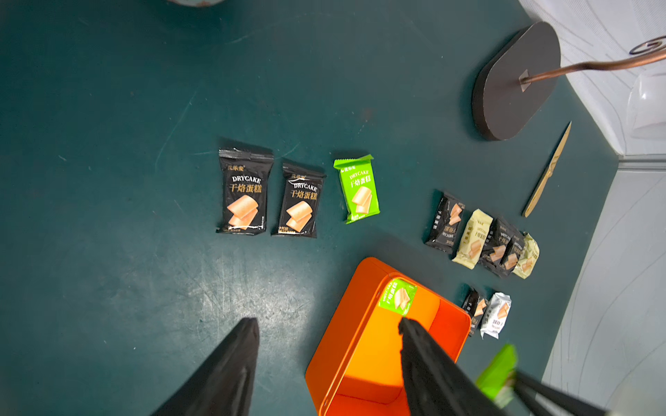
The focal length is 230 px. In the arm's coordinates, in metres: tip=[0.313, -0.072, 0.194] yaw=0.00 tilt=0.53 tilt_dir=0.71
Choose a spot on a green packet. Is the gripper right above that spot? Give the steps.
Green packet: pixel (357, 179)
Spot straight below the gripper: (265, 233)
Gap right in the image ≈ 0.110 m
Gap up in the image ≈ 0.051 m
Image right, in the arm's axes = (cos(yaw), sin(yaw)) = (cos(0.00), sin(0.00)) = (1.000, 0.000)
Image up, in the arm's axes = (-sin(yaw), cos(yaw)) = (0.000, 1.000)
Move = gap right * image right + gap up * image up = 0.110 * (1.000, 0.000) + 0.051 * (0.000, 1.000) = (0.110, 0.051) m
New position = tip + move = (0.313, -0.072) + (0.110, 0.051) = (0.423, -0.021) m
Distance to move = sqrt(0.110^2 + 0.051^2) = 0.121 m
Lined up (within 0.02 m)? 0.121 >= 0.02, so no
